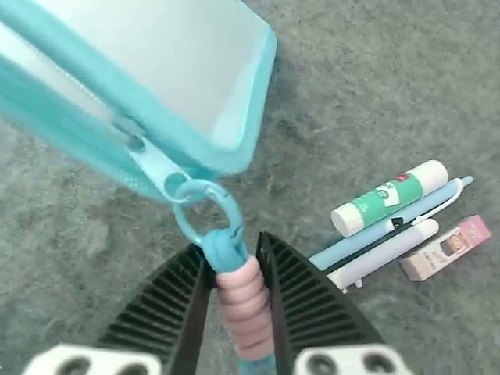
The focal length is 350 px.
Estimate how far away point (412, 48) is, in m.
0.289
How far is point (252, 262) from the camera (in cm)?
12.0
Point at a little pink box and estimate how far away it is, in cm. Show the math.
Location: (445, 247)
Edges: (406, 273), (485, 224)
Span in the image = √((485 − 406)² + (273 − 224)²) = 93 px
Real span ≈ 6.5 cm
Distance = focal length × real span / span in the image = 350 × 6.5 / 93 = 24.5 cm
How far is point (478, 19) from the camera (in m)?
0.301
